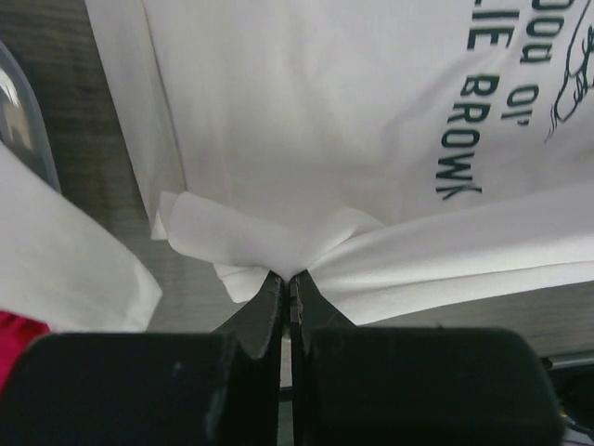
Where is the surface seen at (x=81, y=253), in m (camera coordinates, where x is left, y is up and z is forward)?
(0.083, -0.011, 0.138)

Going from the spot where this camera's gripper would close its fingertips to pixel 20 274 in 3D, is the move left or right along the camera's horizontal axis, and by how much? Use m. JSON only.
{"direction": "left", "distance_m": 0.090}

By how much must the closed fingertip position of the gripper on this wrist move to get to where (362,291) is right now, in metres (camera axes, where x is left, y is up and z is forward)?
(-0.033, -0.012, 0.016)

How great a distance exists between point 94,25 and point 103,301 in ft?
0.429

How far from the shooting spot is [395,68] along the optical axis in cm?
21.4

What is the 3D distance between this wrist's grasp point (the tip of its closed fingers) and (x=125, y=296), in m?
0.074

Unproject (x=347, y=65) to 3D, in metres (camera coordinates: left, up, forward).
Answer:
(-0.029, 0.092, 0.209)

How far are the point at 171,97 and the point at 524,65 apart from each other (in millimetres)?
218

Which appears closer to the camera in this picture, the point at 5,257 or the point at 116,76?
the point at 5,257

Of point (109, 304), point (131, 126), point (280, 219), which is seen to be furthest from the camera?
point (280, 219)

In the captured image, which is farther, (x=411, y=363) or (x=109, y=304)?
(x=109, y=304)

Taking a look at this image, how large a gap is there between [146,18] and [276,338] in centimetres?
17.5

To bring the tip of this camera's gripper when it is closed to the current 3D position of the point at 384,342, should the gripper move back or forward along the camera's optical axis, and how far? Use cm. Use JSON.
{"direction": "back", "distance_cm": 11.6}

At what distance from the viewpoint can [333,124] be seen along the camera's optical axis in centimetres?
22.4

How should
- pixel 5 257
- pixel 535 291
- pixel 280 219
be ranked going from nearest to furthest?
1. pixel 5 257
2. pixel 280 219
3. pixel 535 291

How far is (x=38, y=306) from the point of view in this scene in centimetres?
12.7

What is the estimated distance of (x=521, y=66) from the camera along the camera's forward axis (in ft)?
0.753

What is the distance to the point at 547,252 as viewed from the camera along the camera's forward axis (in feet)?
0.578

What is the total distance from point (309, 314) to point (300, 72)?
157mm

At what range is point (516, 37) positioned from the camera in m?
0.220

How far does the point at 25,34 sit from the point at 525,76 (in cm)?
28.3

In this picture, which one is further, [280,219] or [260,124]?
[280,219]

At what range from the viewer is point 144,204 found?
22.1 cm

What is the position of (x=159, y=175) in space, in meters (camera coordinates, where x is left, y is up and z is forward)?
(0.081, 0.029, 0.212)

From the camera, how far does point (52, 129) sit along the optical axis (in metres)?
0.190

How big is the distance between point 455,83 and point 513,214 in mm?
95

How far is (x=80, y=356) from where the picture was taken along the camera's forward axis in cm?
3.2
